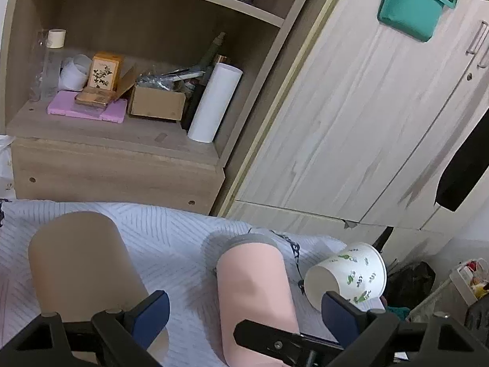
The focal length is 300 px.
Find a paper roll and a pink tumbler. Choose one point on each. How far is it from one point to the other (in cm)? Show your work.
Paper roll: pixel (222, 84), depth: about 54.1 cm
Pink tumbler: pixel (253, 286), depth: about 22.6 cm
Gap in the image plane: about 33.3 cm
Depth gap = 54.1 - 22.6 = 31.5 cm
Distance = sqrt(gap in the image plane^2 + depth gap^2) = sqrt(33.3^2 + 31.5^2) = 45.8 cm
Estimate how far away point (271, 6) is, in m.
0.465
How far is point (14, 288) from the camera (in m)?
0.177
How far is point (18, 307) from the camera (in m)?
0.171
